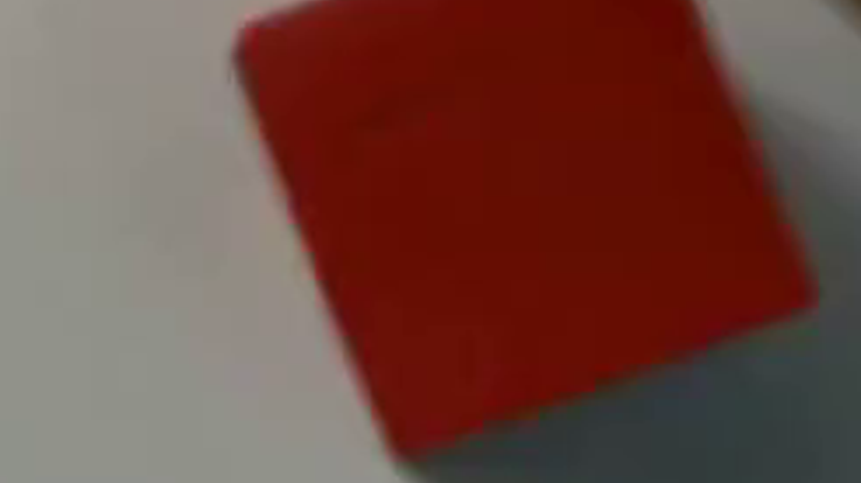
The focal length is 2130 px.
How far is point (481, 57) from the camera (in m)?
0.22
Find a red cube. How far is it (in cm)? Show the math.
Position in the image: (505, 134)
Opposite edges: (308, 250), (731, 91)
Size in pixels = sqrt((731 - 308)^2 + (250 - 91)^2) = 452 px
Actual size: about 4.7 cm
Distance from the camera = focal length * actual size / size in pixels = 2130 * 4.7 / 452 = 22.1 cm
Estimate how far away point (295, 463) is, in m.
0.27
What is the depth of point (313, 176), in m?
0.22
